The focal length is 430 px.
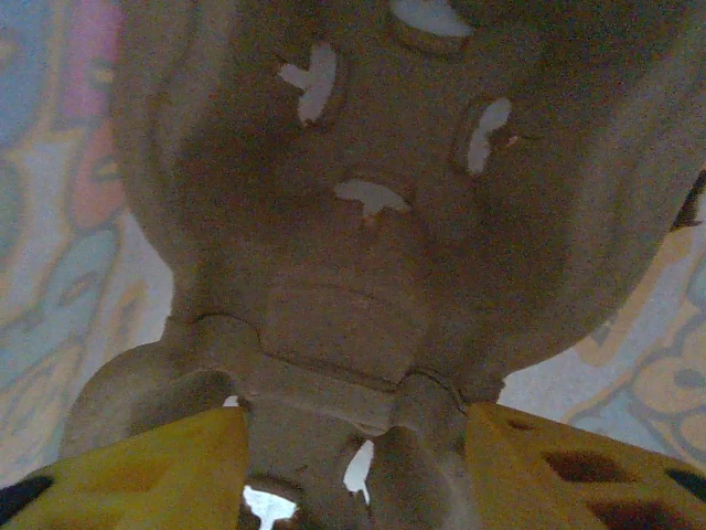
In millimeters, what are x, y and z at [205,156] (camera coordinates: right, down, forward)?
(-31, -24, 94)

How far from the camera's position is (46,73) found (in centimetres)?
12.8

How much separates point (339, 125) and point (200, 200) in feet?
0.160

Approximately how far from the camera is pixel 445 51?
113mm

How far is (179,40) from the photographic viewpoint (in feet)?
0.264

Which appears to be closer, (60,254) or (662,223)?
(662,223)

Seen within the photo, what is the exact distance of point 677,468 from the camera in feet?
0.207

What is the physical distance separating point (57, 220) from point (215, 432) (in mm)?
113

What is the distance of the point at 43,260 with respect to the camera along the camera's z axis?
155 millimetres

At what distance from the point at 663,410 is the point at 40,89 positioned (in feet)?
0.776

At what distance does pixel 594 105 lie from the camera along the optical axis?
0.289 feet

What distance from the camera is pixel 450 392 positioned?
0.097 m

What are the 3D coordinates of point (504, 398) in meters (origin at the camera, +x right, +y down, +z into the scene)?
(0.059, 0.049, 0.161)

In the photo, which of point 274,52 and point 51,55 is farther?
point 51,55

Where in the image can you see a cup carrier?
[353, 243]

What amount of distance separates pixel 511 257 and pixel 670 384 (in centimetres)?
10.0

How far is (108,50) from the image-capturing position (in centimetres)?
12.3
